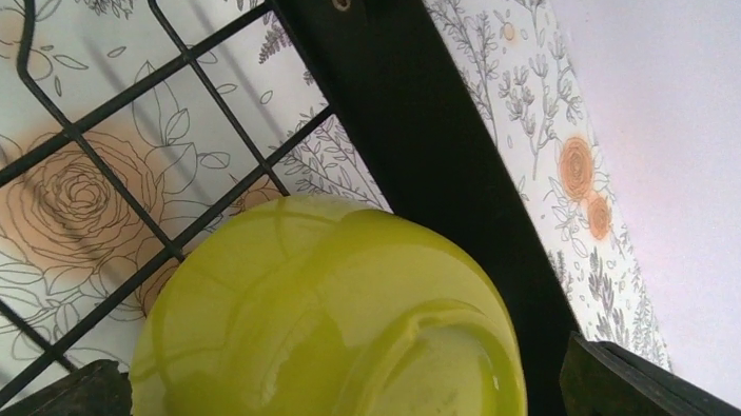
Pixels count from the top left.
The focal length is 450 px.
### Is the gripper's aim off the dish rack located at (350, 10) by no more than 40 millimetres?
no

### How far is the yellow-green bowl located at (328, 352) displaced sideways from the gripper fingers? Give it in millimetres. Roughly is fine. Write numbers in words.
left: three millimetres

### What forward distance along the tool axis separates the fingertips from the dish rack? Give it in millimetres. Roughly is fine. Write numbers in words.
sixty-one millimetres

